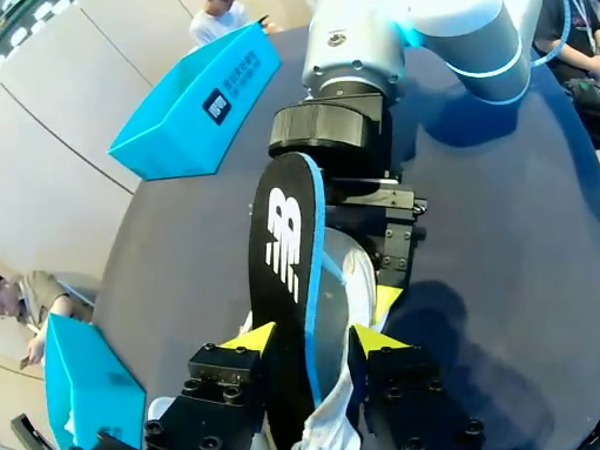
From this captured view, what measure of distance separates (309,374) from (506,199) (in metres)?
0.265

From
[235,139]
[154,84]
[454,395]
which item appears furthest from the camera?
[154,84]

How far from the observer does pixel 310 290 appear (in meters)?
0.116

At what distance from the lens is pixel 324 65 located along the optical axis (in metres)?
0.169

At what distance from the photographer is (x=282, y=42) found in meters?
0.629

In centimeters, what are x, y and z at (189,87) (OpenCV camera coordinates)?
(-18.5, -22.6, 33.6)

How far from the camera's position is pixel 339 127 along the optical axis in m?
0.131

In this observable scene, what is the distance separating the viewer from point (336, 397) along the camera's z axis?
4.36 inches

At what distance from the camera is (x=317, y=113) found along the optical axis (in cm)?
13.1

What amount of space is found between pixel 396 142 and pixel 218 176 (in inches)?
11.53

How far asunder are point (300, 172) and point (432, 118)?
0.278m

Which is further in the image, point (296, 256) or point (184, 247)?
point (184, 247)

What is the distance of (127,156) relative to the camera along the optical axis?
0.438 m

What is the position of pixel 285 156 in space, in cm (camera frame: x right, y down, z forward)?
(-0.8, -3.7, 13.2)

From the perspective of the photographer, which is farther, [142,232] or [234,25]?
[234,25]

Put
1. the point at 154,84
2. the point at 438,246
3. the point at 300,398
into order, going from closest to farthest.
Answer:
the point at 300,398 → the point at 438,246 → the point at 154,84

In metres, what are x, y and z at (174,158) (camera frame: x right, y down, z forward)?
(-0.228, -0.121, 0.397)

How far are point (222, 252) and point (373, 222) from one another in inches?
8.14

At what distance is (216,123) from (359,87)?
316 mm

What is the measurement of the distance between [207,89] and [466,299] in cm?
47.9

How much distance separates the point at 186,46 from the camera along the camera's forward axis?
1618 mm

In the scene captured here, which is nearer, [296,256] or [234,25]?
[296,256]

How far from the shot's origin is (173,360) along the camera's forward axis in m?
0.293
